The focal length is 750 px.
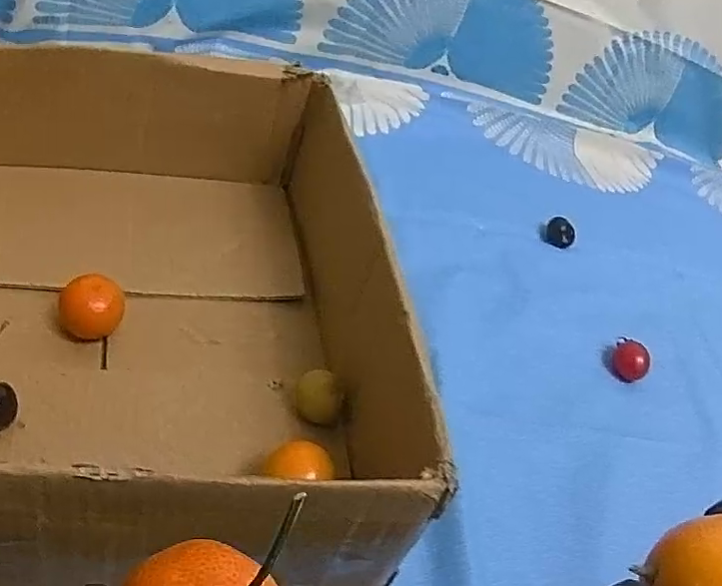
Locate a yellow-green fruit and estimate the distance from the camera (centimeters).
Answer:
(320, 396), 39.5 centimeters

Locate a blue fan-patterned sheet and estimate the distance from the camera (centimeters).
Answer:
(672, 406), 55.4 centimeters

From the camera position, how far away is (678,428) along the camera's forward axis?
0.537 meters

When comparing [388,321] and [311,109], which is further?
[311,109]

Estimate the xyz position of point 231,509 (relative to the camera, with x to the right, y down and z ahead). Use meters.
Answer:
(-0.047, 0.079, 0.260)

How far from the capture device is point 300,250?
20.13 inches

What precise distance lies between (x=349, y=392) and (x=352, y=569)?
115mm

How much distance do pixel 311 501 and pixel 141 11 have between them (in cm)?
60.1

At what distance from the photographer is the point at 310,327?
46.1 centimetres

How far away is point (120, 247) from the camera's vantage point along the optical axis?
1.539 ft

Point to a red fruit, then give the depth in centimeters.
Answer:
(631,360), 55.3 centimeters

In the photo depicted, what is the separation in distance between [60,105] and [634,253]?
0.526 meters

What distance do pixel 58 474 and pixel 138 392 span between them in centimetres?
16.2

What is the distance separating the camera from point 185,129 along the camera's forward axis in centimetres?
51.3

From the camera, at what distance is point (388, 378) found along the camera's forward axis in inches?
13.78

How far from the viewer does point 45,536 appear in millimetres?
252

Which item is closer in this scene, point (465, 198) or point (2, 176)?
point (2, 176)

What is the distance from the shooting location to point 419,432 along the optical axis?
31.0cm

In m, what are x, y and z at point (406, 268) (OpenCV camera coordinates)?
(0.036, -0.020, 0.574)

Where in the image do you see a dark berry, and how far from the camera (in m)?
[557,232], 0.652 m

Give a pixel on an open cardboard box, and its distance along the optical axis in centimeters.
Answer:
(83, 516), 24.7 centimeters

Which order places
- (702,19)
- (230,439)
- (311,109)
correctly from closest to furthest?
(230,439)
(311,109)
(702,19)
